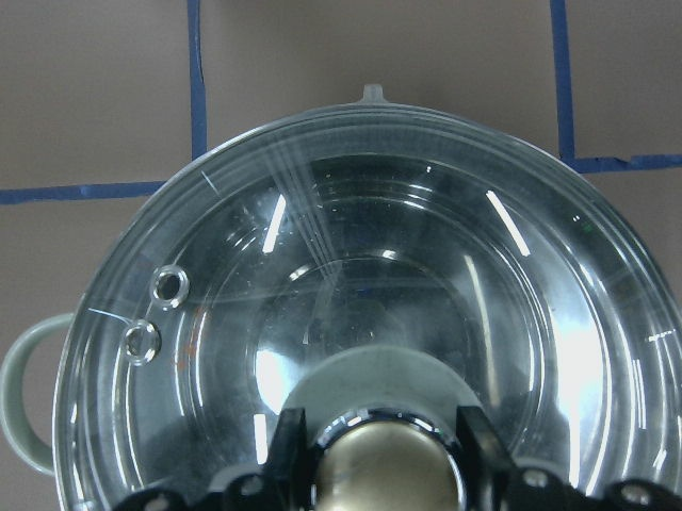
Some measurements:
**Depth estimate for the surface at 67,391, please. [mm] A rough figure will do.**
186 millimeters.

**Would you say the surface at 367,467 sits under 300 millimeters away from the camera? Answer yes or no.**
Yes.

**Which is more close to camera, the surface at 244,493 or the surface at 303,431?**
The surface at 244,493.

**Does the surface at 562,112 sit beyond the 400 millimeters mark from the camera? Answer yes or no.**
No.

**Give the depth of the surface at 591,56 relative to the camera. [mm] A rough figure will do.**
320 millimeters.

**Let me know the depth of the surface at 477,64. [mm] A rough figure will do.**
321 millimeters.

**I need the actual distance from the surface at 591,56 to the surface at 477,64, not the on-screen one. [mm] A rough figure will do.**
74 millimeters.

